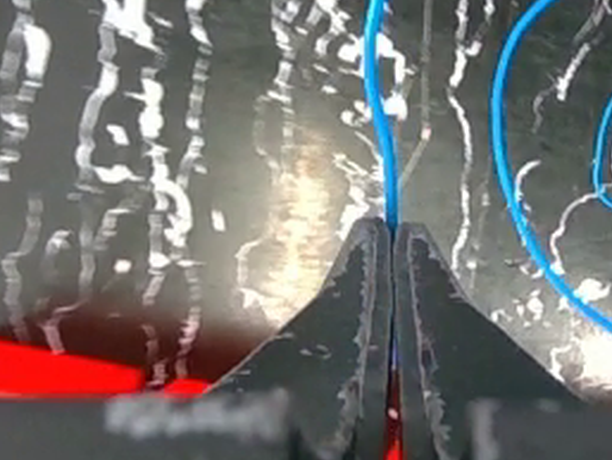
Question: Looking at this photo, what's the depth of the spot at pixel <98, 199> in centimetres? Round it. Answer in JSON.
Answer: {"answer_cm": 50}

Question: The spot at pixel <189, 210> is how far from the camera in centimetres? Round it. Answer in JSON.
Answer: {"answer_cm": 48}

Question: Along the viewing direction, how far away is the spot at pixel <306, 201> in centimetres? Round it. Answer in JSON.
Answer: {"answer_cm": 46}

Question: Say how far the spot at pixel <129, 382> is from the spot at pixel <189, 210>. (Unit: centimetres) Round it. Answer in JSON.
Answer: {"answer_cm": 9}

Question: i need the depth for the spot at pixel <284, 70>
(Unit: centimetres) Round it. Answer in JSON.
Answer: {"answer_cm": 46}

Question: From the camera, how far is the spot at pixel <244, 187> in centimetres? Round it. Answer in JSON.
Answer: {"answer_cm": 47}

Question: i need the depth for the spot at pixel <108, 389>
(Unit: centimetres) Round it. Answer in JSON.
Answer: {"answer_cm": 46}

